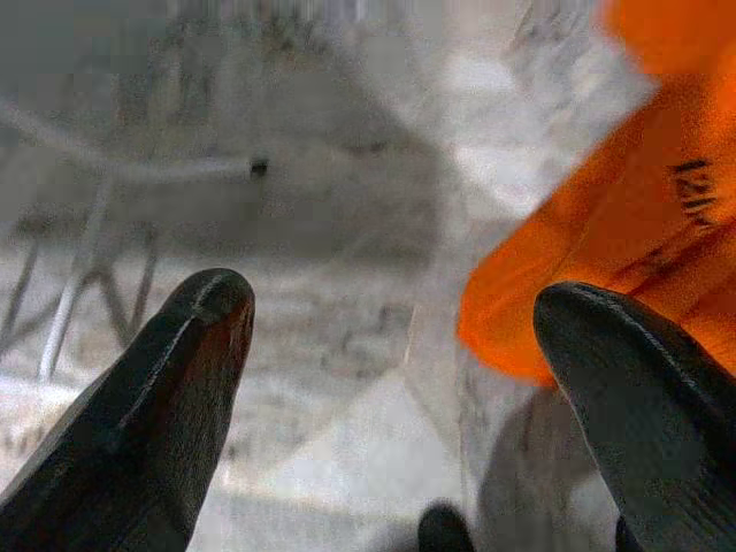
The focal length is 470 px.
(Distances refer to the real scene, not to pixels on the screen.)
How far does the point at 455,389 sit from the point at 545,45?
26.64 inches

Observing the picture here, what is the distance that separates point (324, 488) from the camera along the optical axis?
65.4 centimetres

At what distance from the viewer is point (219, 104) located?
0.881 metres

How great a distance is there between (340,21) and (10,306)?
0.800 m

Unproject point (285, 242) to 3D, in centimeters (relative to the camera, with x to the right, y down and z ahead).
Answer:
(-14.7, -6.2, 79.6)

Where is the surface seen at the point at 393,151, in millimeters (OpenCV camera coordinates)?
(41, -229, 838)

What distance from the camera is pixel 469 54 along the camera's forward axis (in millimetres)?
886

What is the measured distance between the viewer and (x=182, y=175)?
785 millimetres

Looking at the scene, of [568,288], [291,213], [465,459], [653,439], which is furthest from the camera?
[291,213]

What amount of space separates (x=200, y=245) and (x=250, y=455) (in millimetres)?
359

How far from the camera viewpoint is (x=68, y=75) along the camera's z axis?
0.918 m

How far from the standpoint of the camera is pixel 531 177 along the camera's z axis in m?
0.807

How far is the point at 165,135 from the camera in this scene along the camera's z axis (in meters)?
0.865

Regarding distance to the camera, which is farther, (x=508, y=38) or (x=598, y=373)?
(x=508, y=38)

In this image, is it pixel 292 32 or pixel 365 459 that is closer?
pixel 365 459

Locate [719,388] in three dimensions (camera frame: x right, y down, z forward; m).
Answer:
(0.046, 0.015, 0.061)

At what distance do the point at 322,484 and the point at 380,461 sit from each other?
87mm

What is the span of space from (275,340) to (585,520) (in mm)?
503

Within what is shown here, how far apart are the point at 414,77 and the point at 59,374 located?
0.796 m

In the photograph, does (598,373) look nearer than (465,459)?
Yes

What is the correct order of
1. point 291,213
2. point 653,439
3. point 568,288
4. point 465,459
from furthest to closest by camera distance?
point 291,213 → point 465,459 → point 568,288 → point 653,439

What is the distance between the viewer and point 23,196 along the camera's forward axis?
849mm

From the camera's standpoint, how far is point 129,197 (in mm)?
835
